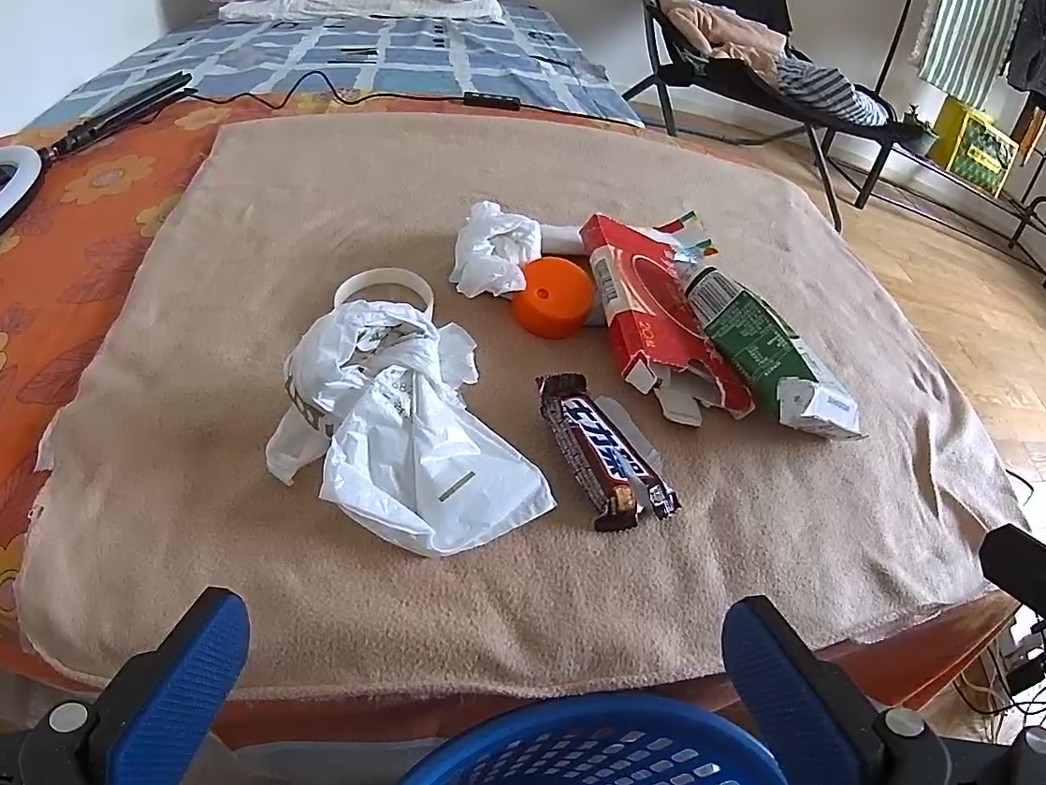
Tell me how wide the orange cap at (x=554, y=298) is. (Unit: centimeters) 3.9 cm
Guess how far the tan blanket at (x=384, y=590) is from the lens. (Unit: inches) 8.8 in
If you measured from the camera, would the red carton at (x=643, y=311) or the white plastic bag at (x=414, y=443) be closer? the white plastic bag
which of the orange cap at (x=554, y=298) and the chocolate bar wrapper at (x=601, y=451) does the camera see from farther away the orange cap
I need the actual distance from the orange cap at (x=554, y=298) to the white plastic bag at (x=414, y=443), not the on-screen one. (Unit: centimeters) 12.9 cm
